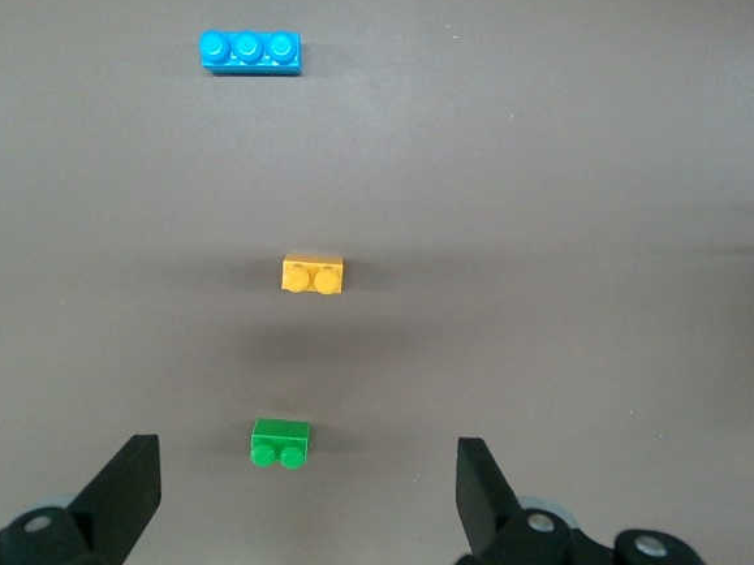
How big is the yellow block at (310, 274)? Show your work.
Real size ~ 6.0 cm
Edge pixels: (283, 272), (342, 277)
Size in the image = sqrt((342 - 283)**2 + (277 - 272)**2) = 59 px
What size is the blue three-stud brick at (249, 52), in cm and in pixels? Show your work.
Real size ~ 9.4 cm
Edge pixels: (199, 52), (299, 53)
Size in the image = sqrt((299 - 199)**2 + (53 - 52)**2) = 100 px
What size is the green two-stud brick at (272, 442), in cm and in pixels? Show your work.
Real size ~ 6.3 cm
Edge pixels: (252, 441), (308, 446)
Size in the image = sqrt((308 - 252)**2 + (446 - 441)**2) = 56 px
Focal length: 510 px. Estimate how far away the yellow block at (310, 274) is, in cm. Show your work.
Depth = focal length * real size / size in the image = 510 * 6.0 / 59 = 51.9 cm
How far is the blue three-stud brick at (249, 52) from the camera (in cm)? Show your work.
Depth = focal length * real size / size in the image = 510 * 9.4 / 100 = 47.9 cm
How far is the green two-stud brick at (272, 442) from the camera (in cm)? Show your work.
Depth = focal length * real size / size in the image = 510 * 6.3 / 56 = 57.4 cm
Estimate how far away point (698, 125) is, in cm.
54.3
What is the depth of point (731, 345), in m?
0.593
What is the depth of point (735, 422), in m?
0.613
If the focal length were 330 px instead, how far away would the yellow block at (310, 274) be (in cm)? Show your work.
Depth = focal length * real size / size in the image = 330 * 6.0 / 59 = 33.6 cm
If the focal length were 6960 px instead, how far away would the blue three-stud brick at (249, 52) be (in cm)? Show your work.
Depth = focal length * real size / size in the image = 6960 * 9.4 / 100 = 654.2 cm
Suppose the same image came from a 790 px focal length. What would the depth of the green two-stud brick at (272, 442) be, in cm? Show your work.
Depth = focal length * real size / size in the image = 790 * 6.3 / 56 = 88.9 cm
